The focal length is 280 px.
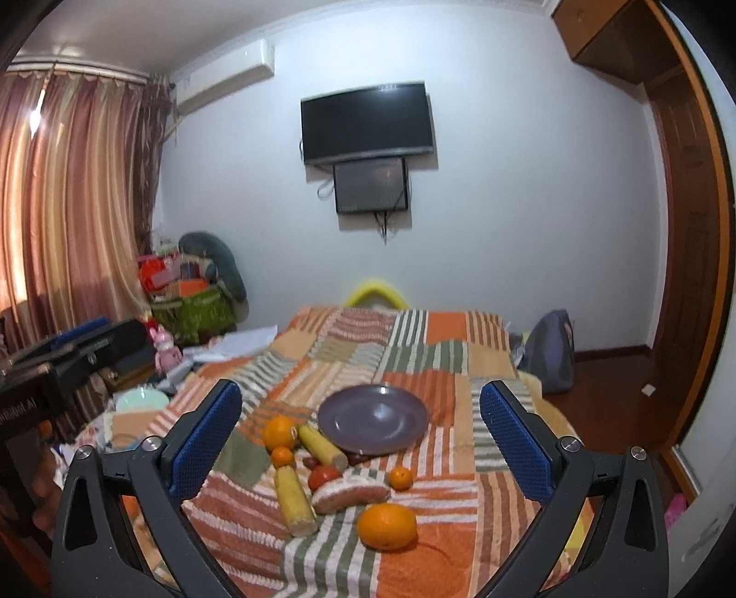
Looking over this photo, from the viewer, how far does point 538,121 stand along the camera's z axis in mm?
1151

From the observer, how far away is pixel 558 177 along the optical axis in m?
1.224

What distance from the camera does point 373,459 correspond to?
0.387 m

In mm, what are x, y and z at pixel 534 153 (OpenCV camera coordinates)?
(989, -855, 1225)

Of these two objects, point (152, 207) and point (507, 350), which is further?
point (152, 207)

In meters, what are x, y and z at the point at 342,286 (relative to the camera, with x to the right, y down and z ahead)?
(-0.105, -0.106, 1.705)

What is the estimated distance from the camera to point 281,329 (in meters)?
1.880

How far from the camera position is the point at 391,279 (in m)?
1.628

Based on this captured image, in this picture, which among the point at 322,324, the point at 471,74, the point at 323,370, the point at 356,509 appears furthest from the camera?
the point at 471,74

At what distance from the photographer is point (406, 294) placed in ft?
5.359

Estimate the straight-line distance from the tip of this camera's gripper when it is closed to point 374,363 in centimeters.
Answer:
57.2

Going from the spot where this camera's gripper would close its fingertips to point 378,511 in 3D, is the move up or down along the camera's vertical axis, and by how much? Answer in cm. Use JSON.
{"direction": "down", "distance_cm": 19.2}

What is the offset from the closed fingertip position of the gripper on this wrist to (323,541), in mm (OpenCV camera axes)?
(-43, 239, 115)

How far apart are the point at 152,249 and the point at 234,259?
76.3cm

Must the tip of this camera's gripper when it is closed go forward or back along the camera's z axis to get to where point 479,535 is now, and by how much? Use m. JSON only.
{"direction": "forward", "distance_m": 0.105}

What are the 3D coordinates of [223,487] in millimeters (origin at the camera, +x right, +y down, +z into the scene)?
(-189, 253, 300)

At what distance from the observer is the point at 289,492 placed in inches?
11.61

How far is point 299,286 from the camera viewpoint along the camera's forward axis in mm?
1765

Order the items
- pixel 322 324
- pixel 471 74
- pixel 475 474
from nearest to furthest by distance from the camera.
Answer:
pixel 475 474 < pixel 322 324 < pixel 471 74

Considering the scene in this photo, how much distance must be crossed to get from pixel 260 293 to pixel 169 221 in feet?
3.483

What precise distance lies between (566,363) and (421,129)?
1478 millimetres

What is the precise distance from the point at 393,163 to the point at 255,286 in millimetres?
1179

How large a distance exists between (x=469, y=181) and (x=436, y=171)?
19.1 cm

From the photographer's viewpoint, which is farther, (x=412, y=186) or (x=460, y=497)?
(x=412, y=186)

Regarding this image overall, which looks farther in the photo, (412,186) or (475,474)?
(412,186)

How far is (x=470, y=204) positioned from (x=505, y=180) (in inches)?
10.18

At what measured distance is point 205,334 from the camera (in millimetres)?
1302
